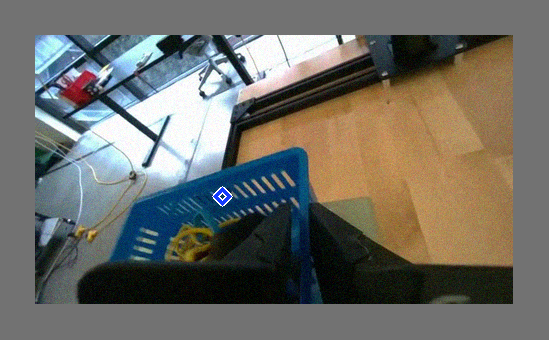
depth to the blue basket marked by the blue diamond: 6.6 inches.
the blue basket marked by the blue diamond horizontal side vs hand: Left.
